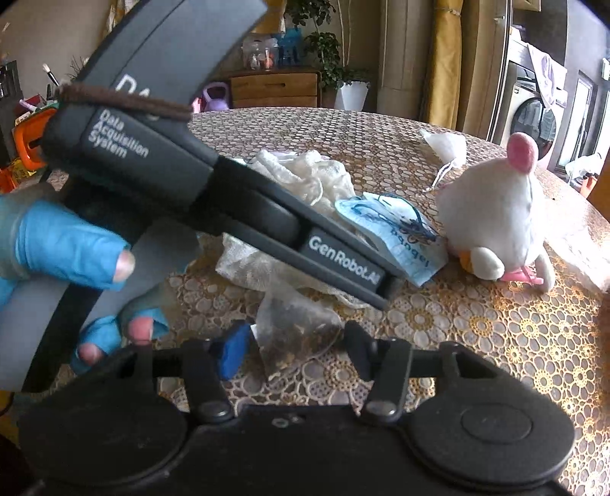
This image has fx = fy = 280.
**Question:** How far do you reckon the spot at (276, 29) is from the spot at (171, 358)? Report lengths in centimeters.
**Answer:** Around 184.2 centimeters.

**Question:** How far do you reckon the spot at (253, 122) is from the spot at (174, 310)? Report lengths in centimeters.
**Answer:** Around 43.6 centimeters.

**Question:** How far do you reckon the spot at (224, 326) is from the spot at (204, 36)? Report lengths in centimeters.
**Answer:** Around 15.8 centimeters.

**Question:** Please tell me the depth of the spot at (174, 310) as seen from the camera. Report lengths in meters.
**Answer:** Around 0.183 meters.

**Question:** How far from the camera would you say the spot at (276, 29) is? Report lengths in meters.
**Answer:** Around 1.269 meters.

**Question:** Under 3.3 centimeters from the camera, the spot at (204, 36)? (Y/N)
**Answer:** N.

